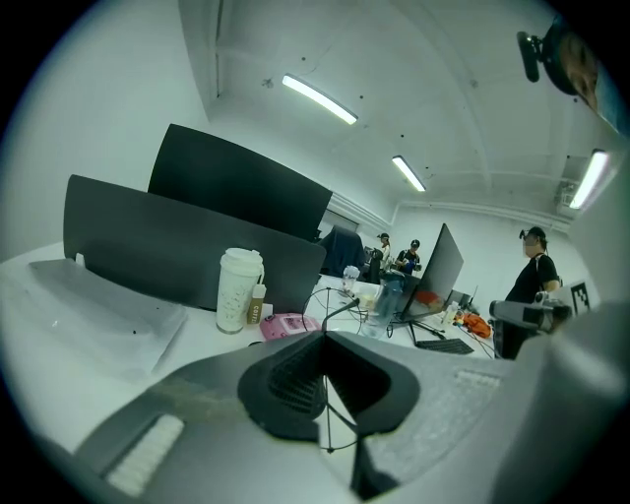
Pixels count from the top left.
Prompt: Estimate the distance between the camera and point <361, 190>. In metres, please. Number only.
Response: 3.28

Prompt: Ranking point <398, 198> and point <423, 291> by distance from the camera, which comes out farther?
Response: point <398, 198>

Prompt: Range to point <416, 149>? In metres, please. Number only.
Response: 2.09

Prompt: What's the range from the camera to point <405, 143>? In metres, please. Number only.
Response: 2.10

